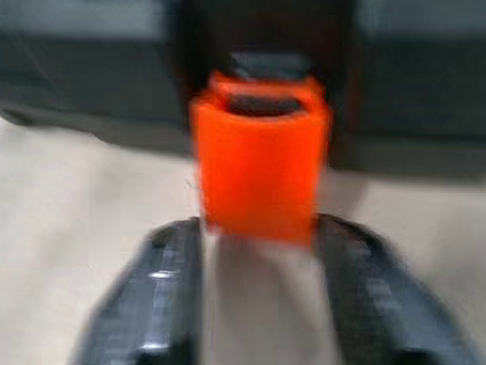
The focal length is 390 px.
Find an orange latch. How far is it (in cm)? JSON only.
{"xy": [260, 154], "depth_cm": 7.9}
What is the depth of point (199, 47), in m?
0.089
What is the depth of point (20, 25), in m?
0.090
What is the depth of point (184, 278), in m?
0.070
